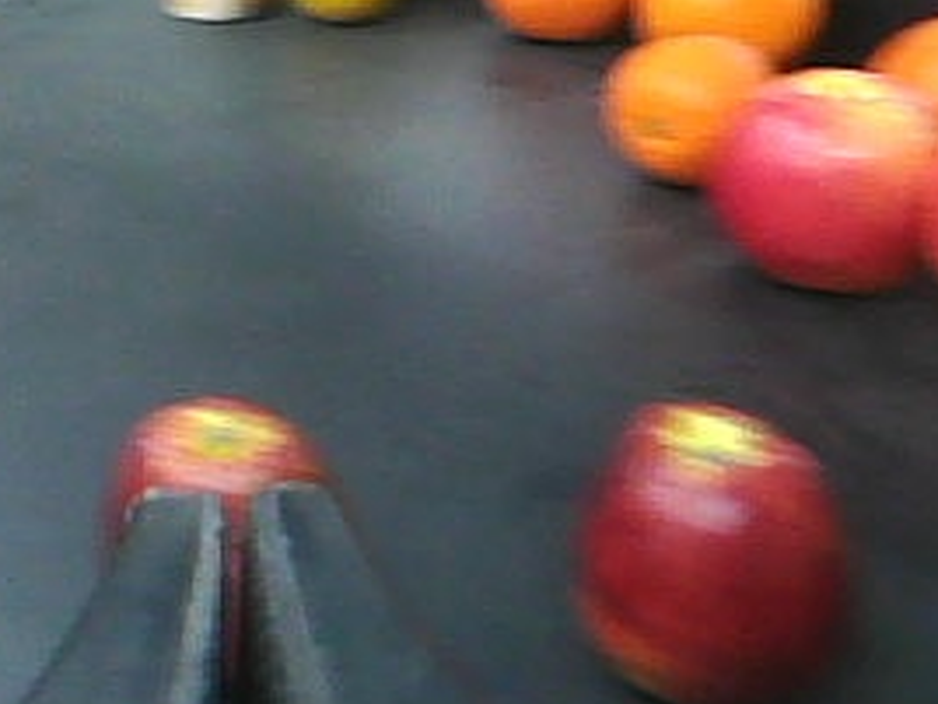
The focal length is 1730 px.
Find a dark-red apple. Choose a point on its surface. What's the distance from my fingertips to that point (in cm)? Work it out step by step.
Where the fingertips would meet: at (226, 622), depth ≈ 12.0 cm
Dark-red apple: at (715, 583), depth ≈ 47.2 cm
Ahead = object depth − fingertip depth = 47.2 − 12.0 = 35.2 cm
Right of the fingertips ≈ 13.3 cm
Down from the fingertips ≈ 7.7 cm
Straight-line distance = √(ahead² + right² + down²) = √(35.2² + 13.3² + 7.7²) = 38.4 cm
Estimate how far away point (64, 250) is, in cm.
81.0
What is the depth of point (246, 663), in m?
0.106
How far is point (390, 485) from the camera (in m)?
0.620
